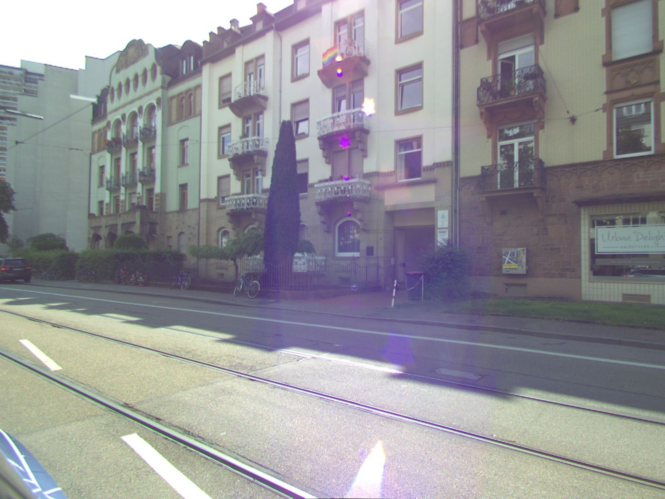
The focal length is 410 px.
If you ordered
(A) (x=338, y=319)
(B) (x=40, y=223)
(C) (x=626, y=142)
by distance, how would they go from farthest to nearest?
(B) (x=40, y=223), (C) (x=626, y=142), (A) (x=338, y=319)

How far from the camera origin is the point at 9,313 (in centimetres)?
1226

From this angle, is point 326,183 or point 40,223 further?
point 40,223

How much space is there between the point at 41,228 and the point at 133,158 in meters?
24.4

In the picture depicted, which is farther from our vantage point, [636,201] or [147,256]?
[147,256]

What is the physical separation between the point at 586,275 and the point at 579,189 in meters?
3.11

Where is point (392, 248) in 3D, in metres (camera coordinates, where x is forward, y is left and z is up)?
(20.95, -3.07, 0.06)

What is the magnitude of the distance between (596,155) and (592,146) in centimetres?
36

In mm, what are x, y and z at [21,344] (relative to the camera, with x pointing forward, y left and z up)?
(7578, 5509, -1636)

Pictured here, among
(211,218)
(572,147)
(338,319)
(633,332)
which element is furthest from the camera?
(211,218)

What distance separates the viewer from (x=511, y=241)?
16.7 meters

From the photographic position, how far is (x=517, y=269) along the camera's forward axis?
16249 millimetres

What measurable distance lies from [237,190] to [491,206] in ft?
55.2

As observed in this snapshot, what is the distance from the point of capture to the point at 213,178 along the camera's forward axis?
30.2 metres

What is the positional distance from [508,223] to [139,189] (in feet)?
101

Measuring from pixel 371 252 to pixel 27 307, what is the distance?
546 inches

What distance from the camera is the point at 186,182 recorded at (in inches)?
1273

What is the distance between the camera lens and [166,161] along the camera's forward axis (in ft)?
112

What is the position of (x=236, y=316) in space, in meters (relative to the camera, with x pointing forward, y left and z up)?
(12.07, 2.75, -1.88)

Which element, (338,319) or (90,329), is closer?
(90,329)

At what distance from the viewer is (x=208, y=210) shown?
1190 inches

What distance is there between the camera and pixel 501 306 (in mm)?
12359

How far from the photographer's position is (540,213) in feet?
52.3
